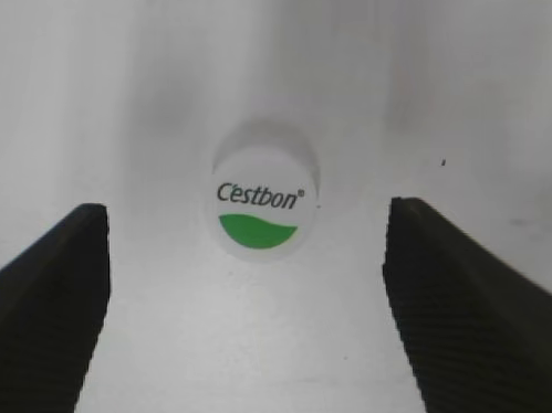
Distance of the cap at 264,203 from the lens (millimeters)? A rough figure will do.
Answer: 134 mm, roughly.
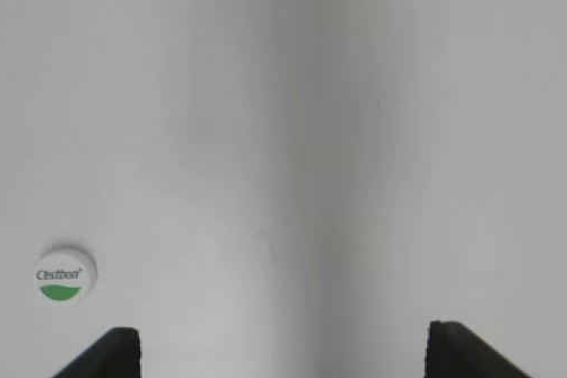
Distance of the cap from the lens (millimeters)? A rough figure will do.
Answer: 298 mm, roughly.
